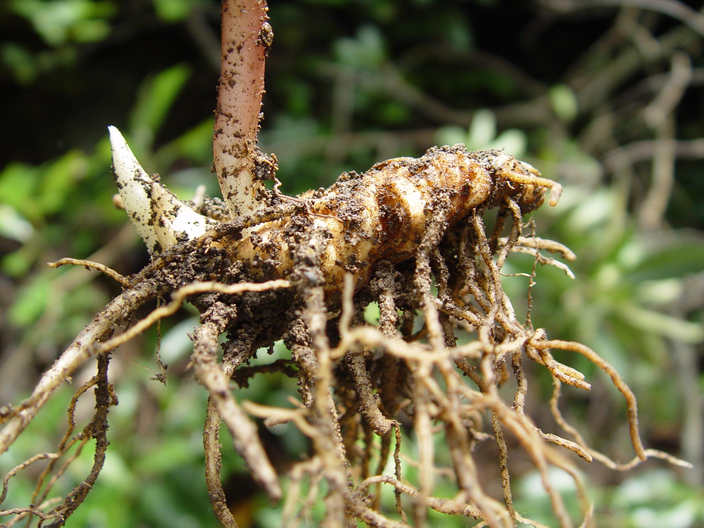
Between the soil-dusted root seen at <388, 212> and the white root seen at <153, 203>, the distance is 1.9 in.
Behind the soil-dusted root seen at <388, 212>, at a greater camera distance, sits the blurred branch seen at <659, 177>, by 8.1 in.
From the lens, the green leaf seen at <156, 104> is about 11.6 in away.
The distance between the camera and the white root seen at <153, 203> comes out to 5.2 in.
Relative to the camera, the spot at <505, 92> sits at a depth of 15.4 in.
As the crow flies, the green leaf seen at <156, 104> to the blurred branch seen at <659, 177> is 10.0 in.
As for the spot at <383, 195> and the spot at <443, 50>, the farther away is the spot at <443, 50>.
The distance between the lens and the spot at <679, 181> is 15.6 in.
